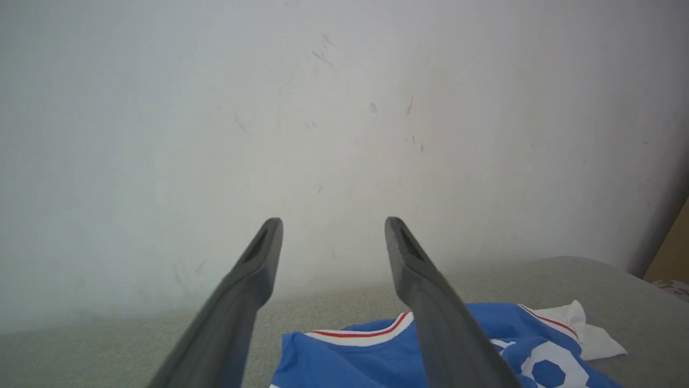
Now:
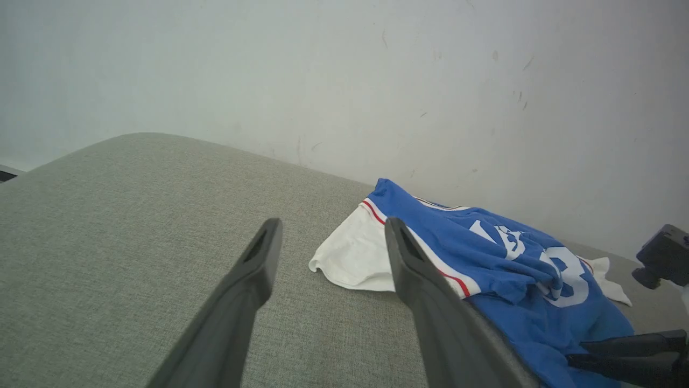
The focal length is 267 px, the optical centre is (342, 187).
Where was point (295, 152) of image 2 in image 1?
[175, 283]
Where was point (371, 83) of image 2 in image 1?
[244, 174]
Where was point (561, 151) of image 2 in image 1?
[472, 178]
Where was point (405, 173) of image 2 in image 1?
[325, 257]
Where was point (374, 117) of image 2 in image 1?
[264, 209]
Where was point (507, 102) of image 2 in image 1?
[404, 149]
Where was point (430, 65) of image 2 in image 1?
[308, 135]
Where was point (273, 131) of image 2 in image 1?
[133, 269]
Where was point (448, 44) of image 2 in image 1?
[320, 107]
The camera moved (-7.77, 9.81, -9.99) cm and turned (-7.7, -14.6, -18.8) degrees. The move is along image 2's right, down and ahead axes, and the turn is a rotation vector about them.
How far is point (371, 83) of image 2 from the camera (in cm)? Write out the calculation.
Match in image 1: (244, 174)
Lens distortion: small
Corrected for the turn = (244, 174) rotated by (7.7, 14.6, 18.8) degrees = (328, 120)
Shift in x = 328 - 371 = -43 px
Pixels from centre = 328 - 342 = -14 px
Depth = (focal length · move right - pixels from centre · move ahead) / shift = (267 · (-7.77) - (-14) · (-9.99)) / (-43) = (-2074.59 - 139.86) / (-43) = -2214.45 / (-43) = 51.5 cm
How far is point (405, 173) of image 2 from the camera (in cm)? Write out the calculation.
Match in image 1: (325, 257)
Lens distortion: small
Corrected for the turn = (325, 257) rotated by (7.7, 14.6, 18.8) degrees = (376, 223)
Shift in y = 223 - 173 = 50 px
Pixels from centre = 223 - 187 = 36 px
Depth = (focal length · move down - pixels from centre · move ahead) / shift = (267 · 9.81 - 36 · (-9.99)) / 50 = (2619.27 - (-359.64)) / 50 = 2978.91 / 50 = 59.6 cm
